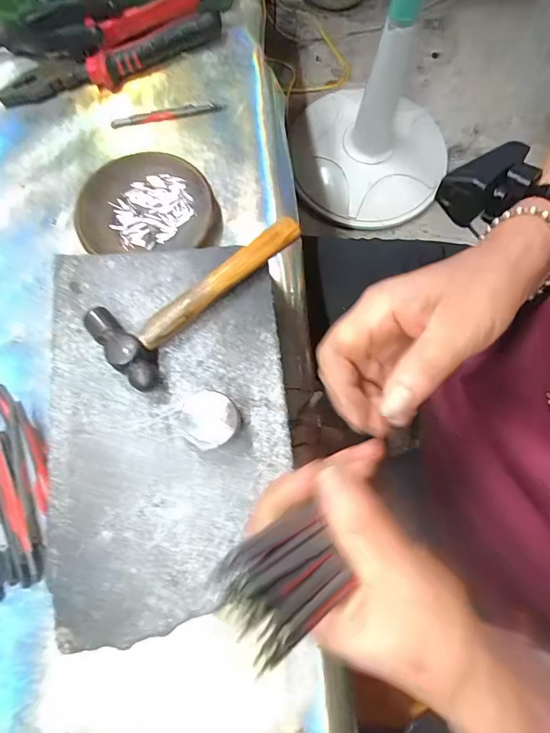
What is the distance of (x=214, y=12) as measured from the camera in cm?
40.4

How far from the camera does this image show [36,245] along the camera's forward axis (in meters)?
0.371

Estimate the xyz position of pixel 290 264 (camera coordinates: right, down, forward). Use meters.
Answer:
(0.013, -0.088, 0.369)

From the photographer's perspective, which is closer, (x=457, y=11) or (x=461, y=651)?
(x=461, y=651)

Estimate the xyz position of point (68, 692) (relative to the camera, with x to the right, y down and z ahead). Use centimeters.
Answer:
(-13.7, 21.6, 29.4)

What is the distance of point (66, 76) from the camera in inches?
15.76

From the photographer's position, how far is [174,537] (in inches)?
10.30

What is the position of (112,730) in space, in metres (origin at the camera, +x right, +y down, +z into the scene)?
(-0.106, 0.238, 0.291)

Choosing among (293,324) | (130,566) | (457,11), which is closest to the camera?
(130,566)

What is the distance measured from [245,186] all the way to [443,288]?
0.804 ft

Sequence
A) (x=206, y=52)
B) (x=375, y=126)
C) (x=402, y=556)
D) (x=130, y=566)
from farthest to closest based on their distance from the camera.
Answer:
(x=375, y=126) > (x=206, y=52) > (x=130, y=566) > (x=402, y=556)

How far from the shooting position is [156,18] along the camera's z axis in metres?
0.401

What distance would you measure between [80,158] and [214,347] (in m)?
0.250

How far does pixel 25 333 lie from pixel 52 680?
250mm

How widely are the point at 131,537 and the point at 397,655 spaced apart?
15.9 cm

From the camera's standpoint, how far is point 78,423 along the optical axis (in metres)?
0.278

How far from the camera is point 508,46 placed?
0.981 meters

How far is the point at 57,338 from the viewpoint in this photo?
0.292m

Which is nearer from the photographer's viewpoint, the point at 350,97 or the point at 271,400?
the point at 271,400

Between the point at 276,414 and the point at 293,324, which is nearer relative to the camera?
the point at 276,414

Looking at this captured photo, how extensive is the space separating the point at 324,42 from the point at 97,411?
118.7 cm

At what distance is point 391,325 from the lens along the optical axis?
0.224 metres

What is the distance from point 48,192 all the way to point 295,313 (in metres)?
0.247
